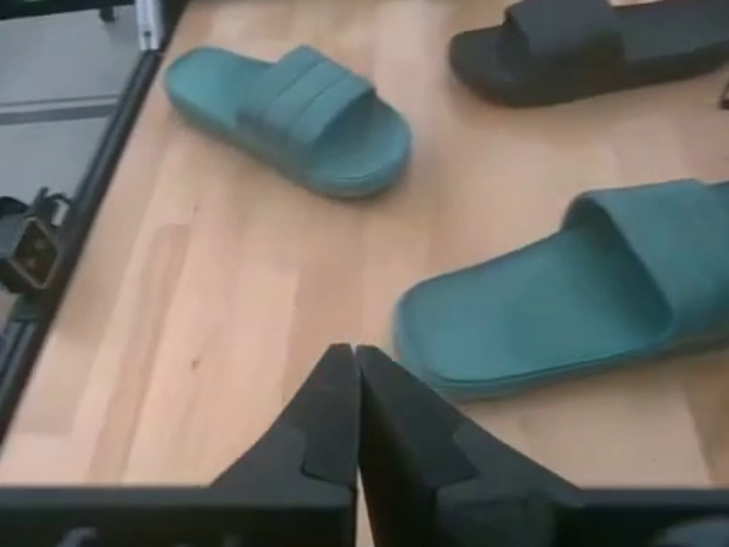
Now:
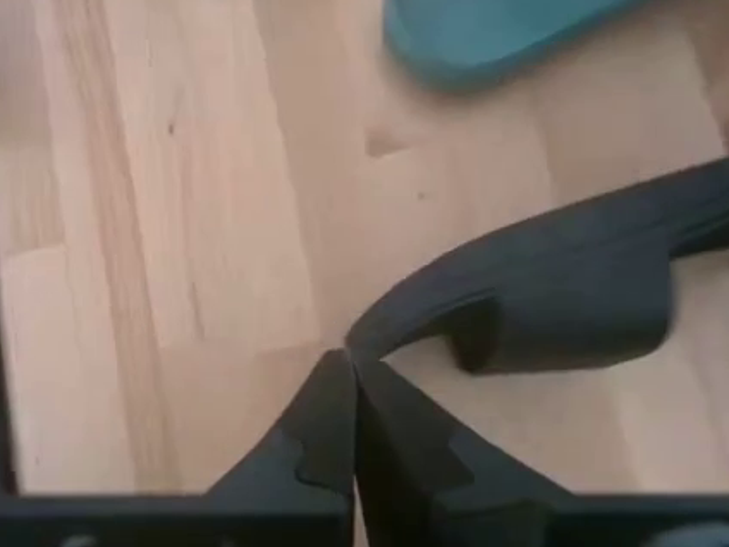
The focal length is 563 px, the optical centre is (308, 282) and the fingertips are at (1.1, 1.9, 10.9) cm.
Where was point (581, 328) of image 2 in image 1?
out of view
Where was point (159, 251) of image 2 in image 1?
[139, 467]
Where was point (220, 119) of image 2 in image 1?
[237, 366]
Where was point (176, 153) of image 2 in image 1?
[190, 386]
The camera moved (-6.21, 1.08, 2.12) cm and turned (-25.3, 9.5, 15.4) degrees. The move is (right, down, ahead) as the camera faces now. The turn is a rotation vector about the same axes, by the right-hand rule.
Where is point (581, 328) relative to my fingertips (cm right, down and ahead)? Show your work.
In image 1: out of view, so can't triangulate
Estimated depth ≈ 21.1 cm
Right of the camera = (x - centre x) * depth / focal length = (581 - 308) * 21.1 / 563 = 10.2 cm
Down from the camera = (y - centre y) * depth / focal length = (328 - 282) * 21.1 / 563 = 1.7 cm
Offset = (right, down, depth) - fingertips = (10.2, 1.7, 21.1) - (1.1, 1.9, 10.9) = (9.1, -0.2, 10.2) cm
If I closed now, would that point be between the fingertips? no
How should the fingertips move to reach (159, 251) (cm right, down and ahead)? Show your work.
In image 1: (139, 467)
Lens distortion: small
Without the rotation = (139, 467) rotated by (25.3, -9.5, -15.4) degrees = (68, 268)
Shift in x = 68 - 159 = -91 px
Pixels from centre = 68 - 308 = -240 px
Depth = (focal length * move right - pixels from centre * move ahead) / shift = (563 * (-6.21) - (-240) * 2.12) / (-91) = (-3496.23 - (-508.8)) / (-91) = -2987.43 / (-91) = 32.8 cm
Right of the camera = (x - centre x) * depth / focal length = (159 - 308) * 32.8 / 563 = -8.7 cm
Down from the camera = (y - centre y) * depth / focal length = (251 - 282) * 32.8 / 563 = -1.8 cm
Offset = (right, down, depth) - fingertips = (-8.7, -1.8, 32.8) - (1.1, 1.9, 10.9) = (-9.8, -3.7, 21.9) cm
If I closed now, would that point be between the fingertips? no
